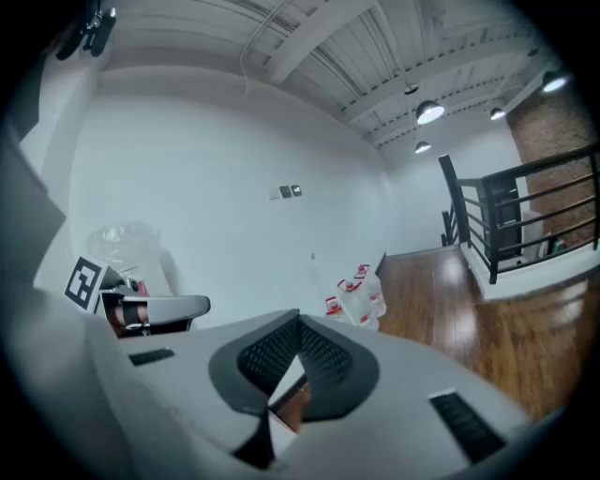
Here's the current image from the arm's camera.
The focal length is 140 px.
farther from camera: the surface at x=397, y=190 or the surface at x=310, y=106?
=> the surface at x=397, y=190
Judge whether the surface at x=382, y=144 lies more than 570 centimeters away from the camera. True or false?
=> false
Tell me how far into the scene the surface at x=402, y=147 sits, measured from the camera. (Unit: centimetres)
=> around 343 centimeters
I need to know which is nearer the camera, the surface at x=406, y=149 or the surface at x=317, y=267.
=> the surface at x=317, y=267
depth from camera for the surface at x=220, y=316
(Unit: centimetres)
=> around 59 centimeters
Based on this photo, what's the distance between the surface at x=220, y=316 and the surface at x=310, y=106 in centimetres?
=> around 262 centimeters
